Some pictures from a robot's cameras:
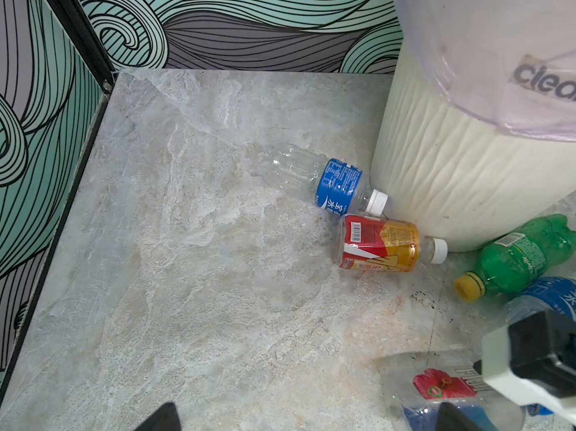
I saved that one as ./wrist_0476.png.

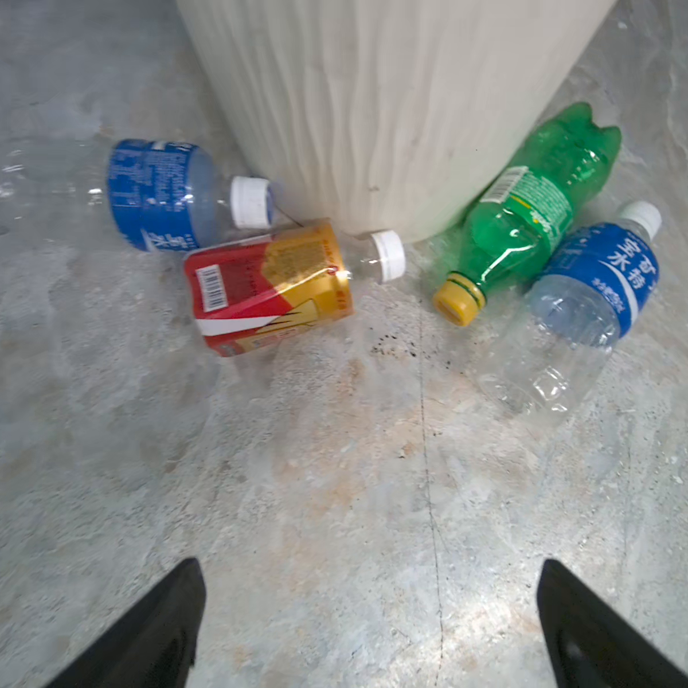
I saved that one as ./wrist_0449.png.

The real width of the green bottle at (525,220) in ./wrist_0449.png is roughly 5.8 cm.
